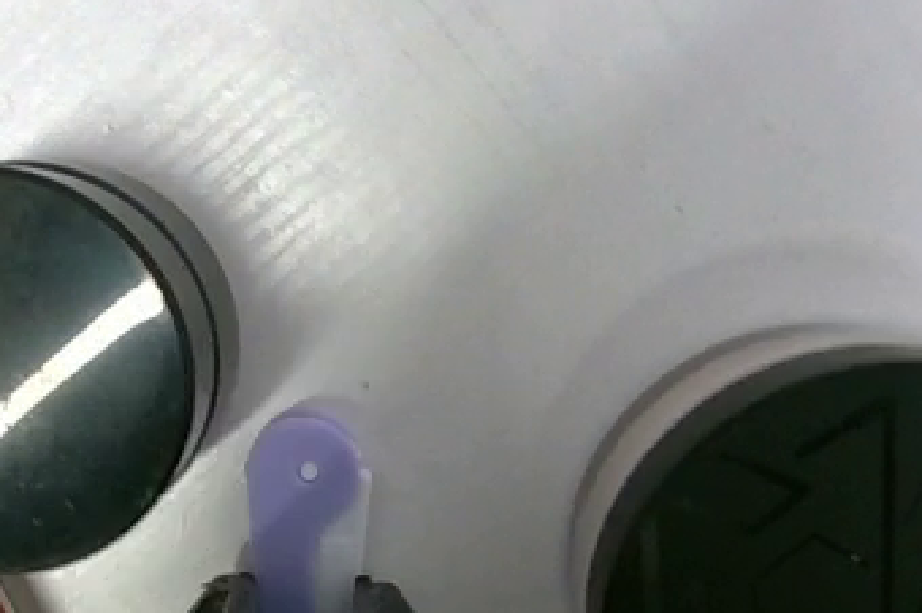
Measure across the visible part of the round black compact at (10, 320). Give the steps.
True span ≈ 4.5 cm
Edges: (10, 166), (10, 570)
Span in pixels = 570 - 166 = 404 px
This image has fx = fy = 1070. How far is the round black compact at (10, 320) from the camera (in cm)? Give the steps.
Distance = focal length * true span / span in pixels = 1070 * 4.5 / 404 = 11.9 cm
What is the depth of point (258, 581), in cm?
14.6
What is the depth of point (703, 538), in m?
0.117
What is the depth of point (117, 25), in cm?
13.4
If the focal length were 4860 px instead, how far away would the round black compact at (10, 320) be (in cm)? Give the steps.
Distance = focal length * true span / span in pixels = 4860 * 4.5 / 404 = 54.1 cm
